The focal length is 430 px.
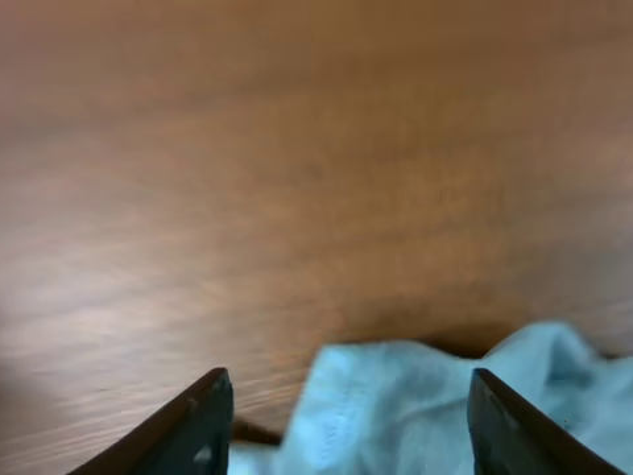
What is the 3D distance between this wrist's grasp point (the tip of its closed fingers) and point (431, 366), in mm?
74

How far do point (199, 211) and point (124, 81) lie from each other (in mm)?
66

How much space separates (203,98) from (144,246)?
66 millimetres

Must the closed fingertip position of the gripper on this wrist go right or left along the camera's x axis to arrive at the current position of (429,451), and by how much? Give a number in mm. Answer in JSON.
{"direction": "right", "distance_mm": 34}

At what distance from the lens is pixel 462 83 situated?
0.18 metres

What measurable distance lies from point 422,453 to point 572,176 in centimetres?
12.6

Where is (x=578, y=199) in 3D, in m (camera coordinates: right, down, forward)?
(0.108, -0.016, 0.167)

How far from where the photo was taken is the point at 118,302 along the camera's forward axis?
0.17 meters

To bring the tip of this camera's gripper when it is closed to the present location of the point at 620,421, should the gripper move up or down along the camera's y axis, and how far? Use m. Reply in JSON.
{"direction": "down", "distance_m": 0.036}

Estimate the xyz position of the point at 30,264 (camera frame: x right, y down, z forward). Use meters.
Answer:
(-0.112, 0.011, 0.178)

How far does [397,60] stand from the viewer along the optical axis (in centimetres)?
18.0

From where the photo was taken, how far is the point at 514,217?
0.17 m

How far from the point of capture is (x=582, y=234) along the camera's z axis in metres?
0.17

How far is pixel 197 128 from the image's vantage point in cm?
18.2

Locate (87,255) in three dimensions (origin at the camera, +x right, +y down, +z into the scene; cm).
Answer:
(-9.0, 0.7, 17.7)

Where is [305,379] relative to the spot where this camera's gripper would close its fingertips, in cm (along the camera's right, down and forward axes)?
(-1.2, 2.0, 7.0)

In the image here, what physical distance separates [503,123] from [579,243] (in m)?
0.06

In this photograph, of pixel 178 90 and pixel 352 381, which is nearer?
pixel 352 381

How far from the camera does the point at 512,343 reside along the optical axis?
157mm

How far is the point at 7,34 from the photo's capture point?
0.633 ft

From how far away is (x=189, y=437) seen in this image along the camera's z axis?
7.4cm

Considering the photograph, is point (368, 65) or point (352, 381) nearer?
point (352, 381)

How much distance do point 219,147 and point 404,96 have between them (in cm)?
8.0

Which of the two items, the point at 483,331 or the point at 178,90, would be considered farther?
the point at 178,90

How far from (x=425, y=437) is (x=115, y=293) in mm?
131
